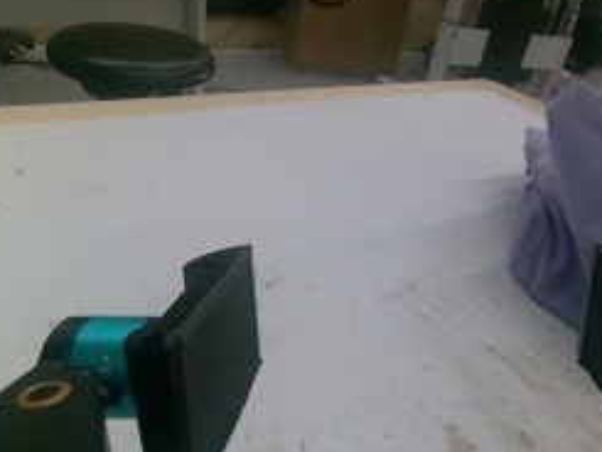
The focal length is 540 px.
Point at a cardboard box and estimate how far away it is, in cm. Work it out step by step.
Location: (345, 15)
Edge pixels: (286, 29), (404, 29)
Size in the image = 404 - 286 = 118 px
Actual size ≈ 55.6 cm
Depth = focal length * actual size / size in the image = 540 * 55.6 / 118 = 254.4 cm
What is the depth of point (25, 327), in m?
0.213
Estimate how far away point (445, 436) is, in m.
0.214
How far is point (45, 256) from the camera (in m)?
0.249
